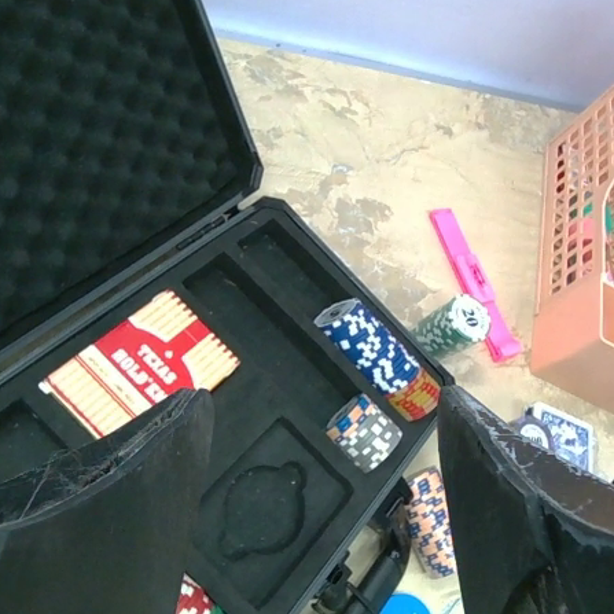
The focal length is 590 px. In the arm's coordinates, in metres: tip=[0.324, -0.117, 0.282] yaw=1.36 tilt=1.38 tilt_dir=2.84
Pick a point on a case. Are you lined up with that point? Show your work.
Case: at (11, 172)
Spot straight below the gripper: (170, 531)
Offset right in the image ≈ -0.122 m
Offset up in the image ≈ 0.174 m
Image right, in the arm's axes = (cos(yaw), sin(yaw)) = (cos(1.36), sin(1.36)) = (0.209, 0.978)
Image up, in the arm's axes = (-sin(yaw), cos(yaw)) = (-0.978, 0.209)
Move = offset right · image right + offset up · image up = -0.122 · (0.209, 0.978) + 0.174 · (-0.978, 0.209) = (-0.196, -0.083) m
New position = tip + move = (0.324, -0.117) + (-0.196, -0.083) = (0.128, -0.200) m
Distance to move = √((-0.196)² + (-0.083)²) = 0.213 m
Lined up (within 0.02 m)? 0.213 ≥ 0.02, so no
